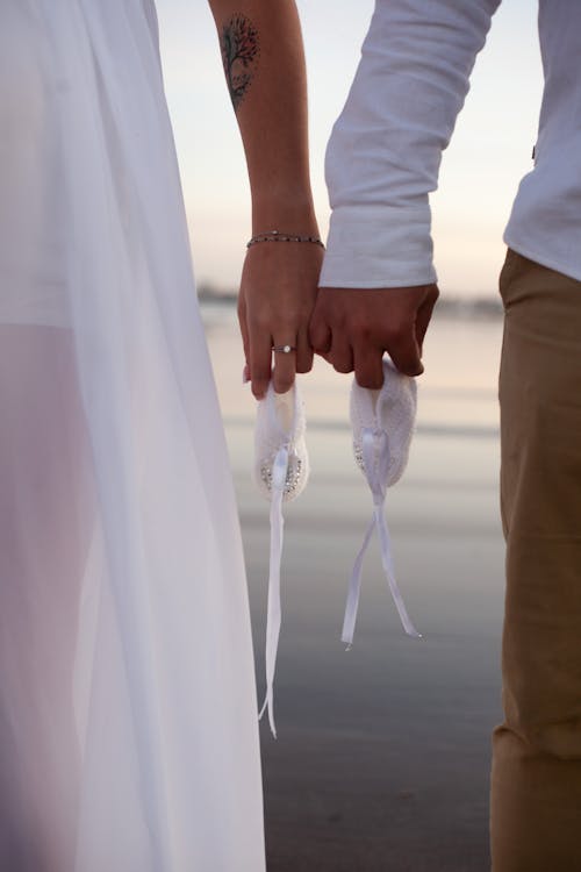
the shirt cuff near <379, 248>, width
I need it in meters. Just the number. 0.08
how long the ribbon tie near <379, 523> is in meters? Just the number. 0.19
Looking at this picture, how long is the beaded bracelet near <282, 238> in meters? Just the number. 0.06
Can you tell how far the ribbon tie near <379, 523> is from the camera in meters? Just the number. 1.66
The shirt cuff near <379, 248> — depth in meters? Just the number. 1.57
